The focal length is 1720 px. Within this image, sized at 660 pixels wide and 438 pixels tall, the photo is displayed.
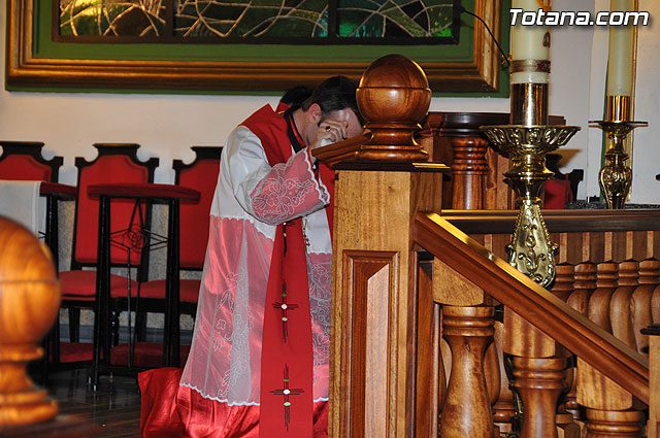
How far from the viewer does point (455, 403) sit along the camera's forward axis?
2.94 meters

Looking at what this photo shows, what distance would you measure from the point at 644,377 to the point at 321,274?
10.1 feet

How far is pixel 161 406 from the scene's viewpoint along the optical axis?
5926 millimetres

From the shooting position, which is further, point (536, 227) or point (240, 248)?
point (240, 248)

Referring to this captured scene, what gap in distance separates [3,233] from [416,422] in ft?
7.28

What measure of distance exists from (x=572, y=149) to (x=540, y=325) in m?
8.05

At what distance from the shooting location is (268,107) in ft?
20.4

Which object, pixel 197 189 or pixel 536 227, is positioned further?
pixel 197 189

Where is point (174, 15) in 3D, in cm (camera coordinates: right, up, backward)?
(-104, 136, -1155)

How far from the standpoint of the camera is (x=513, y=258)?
329 centimetres

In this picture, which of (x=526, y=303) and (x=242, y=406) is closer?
(x=526, y=303)

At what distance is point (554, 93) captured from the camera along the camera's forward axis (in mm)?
10814

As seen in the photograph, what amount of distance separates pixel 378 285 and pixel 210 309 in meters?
2.68

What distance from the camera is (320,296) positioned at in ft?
18.7

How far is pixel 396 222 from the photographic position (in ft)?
10.1

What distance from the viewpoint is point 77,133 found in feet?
38.5

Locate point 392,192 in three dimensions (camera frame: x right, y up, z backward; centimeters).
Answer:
(11, 5, -310)

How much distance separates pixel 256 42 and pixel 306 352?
6.00 meters

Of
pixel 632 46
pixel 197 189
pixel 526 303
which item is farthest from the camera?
pixel 197 189

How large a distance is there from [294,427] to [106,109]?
21.6 ft

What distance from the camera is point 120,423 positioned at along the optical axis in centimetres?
778

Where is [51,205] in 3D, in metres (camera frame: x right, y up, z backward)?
(-1.59, 0.08, -9.81)

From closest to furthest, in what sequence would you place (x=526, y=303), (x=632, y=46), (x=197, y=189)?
(x=526, y=303), (x=632, y=46), (x=197, y=189)
